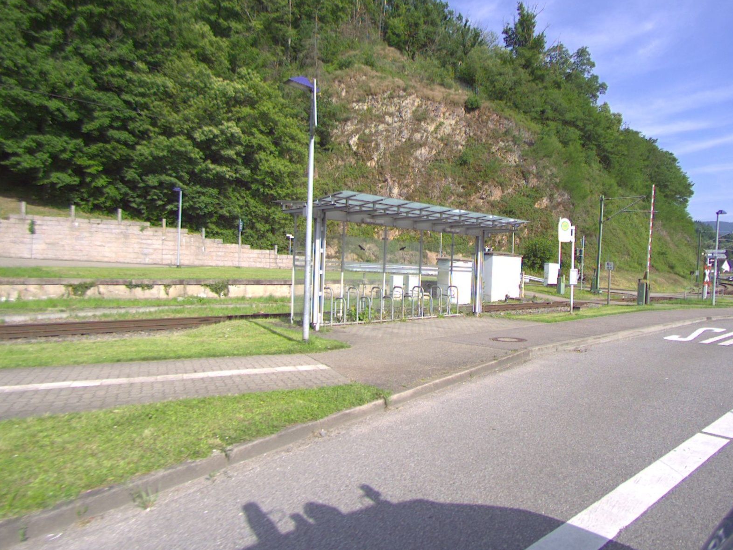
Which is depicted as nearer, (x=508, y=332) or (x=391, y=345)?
(x=391, y=345)

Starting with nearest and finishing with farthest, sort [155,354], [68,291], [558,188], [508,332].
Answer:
[155,354], [508,332], [68,291], [558,188]

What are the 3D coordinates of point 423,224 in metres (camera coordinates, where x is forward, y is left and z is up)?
(12.65, -1.58, 1.33)

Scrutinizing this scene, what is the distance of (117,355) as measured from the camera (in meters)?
7.12

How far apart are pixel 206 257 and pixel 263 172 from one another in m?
8.45

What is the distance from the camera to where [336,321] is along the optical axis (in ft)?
39.3

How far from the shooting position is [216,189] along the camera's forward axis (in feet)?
140

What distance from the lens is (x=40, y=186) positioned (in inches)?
1636

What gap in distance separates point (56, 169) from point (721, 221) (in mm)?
44298

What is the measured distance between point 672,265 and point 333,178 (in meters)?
47.8

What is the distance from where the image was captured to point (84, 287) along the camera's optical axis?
18.4 metres

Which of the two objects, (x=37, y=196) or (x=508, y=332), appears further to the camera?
(x=37, y=196)

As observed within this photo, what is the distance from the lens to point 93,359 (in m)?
6.82

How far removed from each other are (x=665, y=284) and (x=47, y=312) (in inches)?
2242

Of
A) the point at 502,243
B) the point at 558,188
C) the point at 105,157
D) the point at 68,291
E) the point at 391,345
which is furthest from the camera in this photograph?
the point at 558,188

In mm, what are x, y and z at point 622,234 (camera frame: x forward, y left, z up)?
(58906, -33120, 5054)

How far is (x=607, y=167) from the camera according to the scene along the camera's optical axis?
73.0 metres

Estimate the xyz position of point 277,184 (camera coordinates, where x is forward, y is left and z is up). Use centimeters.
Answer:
(4422, 841, 827)

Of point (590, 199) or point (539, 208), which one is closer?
point (539, 208)

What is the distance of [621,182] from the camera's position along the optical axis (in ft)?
243

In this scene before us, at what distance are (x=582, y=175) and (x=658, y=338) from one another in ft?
184

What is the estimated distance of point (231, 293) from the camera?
2172 centimetres

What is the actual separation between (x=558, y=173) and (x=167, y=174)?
160 ft
